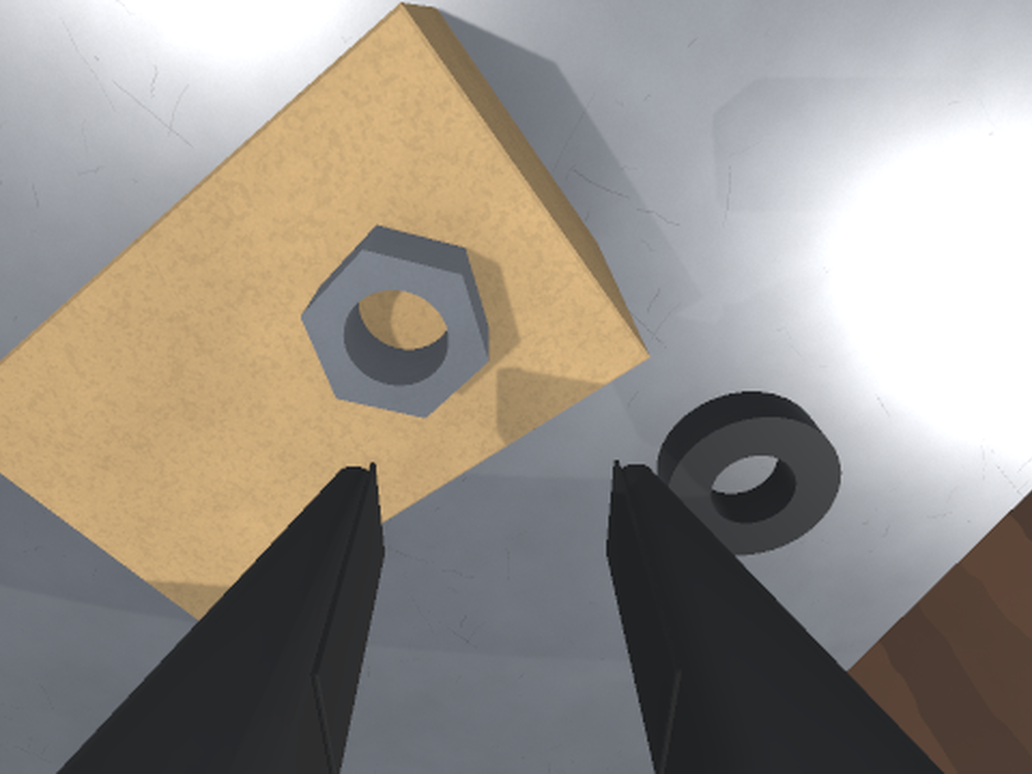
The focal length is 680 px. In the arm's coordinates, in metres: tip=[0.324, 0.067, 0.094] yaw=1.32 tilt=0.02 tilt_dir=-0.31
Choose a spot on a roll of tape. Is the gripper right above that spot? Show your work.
Roll of tape: pixel (772, 497)
Where the gripper would land: (494, 352)
Error right in the image ≈ 0.110 m
Error up in the image ≈ -0.103 m
Image right, in the arm's axes = (cos(yaw), sin(yaw)) = (cos(1.32), sin(1.32)) = (0.248, 0.969)
Image up, in the arm's axes = (-sin(yaw), cos(yaw)) = (-0.969, 0.248)
Move = error right · image right + error up · image up = 0.110 · (0.248, 0.969) + (-0.103) · (-0.969, 0.248) = (0.127, 0.081) m
Target = tip + move = (0.324, 0.067) + (0.127, 0.081) = (0.451, 0.148) m
Distance to move = √(0.127² + 0.081²) = 0.151 m
Lined up (within 0.02 m)? 0.151 ≥ 0.02, so no
